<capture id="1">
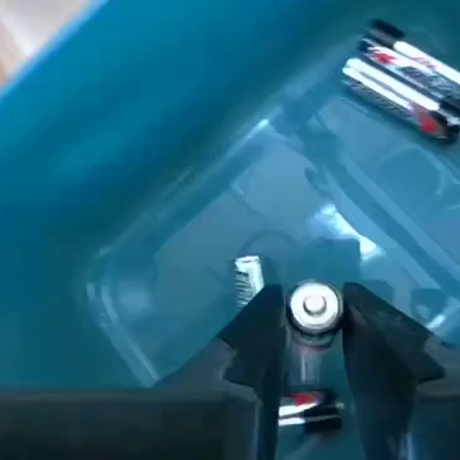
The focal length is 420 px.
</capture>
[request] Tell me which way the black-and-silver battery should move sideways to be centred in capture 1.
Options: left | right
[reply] left
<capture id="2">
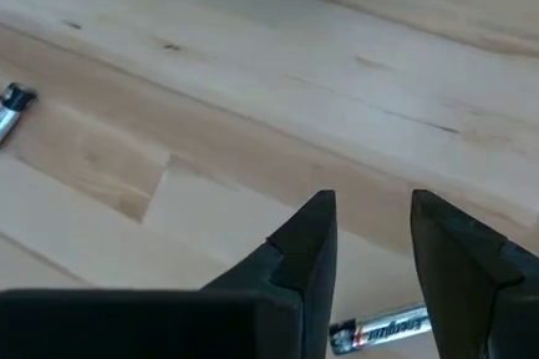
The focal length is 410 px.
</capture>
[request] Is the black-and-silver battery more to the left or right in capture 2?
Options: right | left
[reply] left
